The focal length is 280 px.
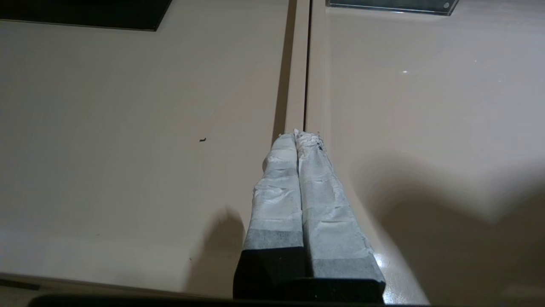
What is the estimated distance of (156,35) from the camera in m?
0.317

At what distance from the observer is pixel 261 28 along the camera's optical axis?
326mm

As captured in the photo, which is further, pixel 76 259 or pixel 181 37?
pixel 181 37

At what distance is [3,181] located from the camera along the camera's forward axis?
0.221 m

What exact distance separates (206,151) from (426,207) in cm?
18.5

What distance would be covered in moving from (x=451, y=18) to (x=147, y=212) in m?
0.404

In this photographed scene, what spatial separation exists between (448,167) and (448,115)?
0.060m

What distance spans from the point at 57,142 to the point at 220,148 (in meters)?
0.146

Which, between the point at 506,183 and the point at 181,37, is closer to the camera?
the point at 506,183

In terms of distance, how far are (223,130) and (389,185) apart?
5.91 inches

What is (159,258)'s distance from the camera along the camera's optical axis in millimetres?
190

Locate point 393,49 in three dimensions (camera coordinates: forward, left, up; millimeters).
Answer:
(310, -136, 119)

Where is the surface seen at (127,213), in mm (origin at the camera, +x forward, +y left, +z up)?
(207, 111, -45)

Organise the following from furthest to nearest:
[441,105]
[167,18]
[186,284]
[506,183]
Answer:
[167,18] > [441,105] > [506,183] > [186,284]

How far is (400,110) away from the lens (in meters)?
0.266

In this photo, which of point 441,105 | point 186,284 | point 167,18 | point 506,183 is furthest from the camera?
point 167,18

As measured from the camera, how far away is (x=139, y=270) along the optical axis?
186mm

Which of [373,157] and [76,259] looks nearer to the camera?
[76,259]

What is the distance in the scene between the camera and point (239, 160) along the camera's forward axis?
23.3 centimetres

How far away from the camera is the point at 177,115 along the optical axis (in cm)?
25.7

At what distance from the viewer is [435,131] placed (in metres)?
0.252

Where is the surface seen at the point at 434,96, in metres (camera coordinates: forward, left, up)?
(0.274, -0.161, 0.059)

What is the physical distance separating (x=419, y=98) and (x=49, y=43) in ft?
1.335
